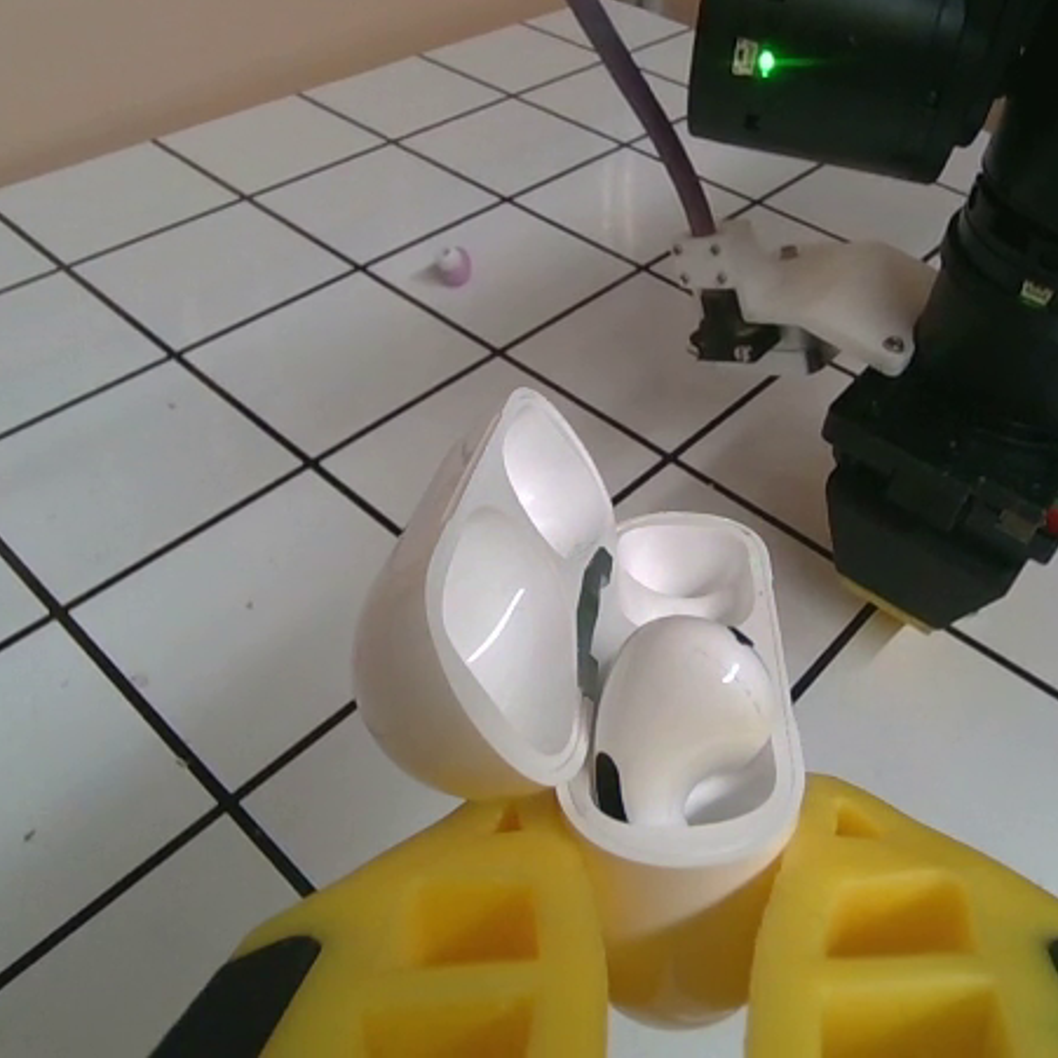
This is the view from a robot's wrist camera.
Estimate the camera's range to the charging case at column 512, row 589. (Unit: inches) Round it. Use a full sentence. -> The z-distance from the camera to the charging case at column 512, row 589 is 3in.
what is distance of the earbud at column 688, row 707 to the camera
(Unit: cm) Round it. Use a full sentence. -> Relative to the camera, the earbud at column 688, row 707 sits at a depth of 7cm.
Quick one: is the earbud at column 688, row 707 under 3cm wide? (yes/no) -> Yes
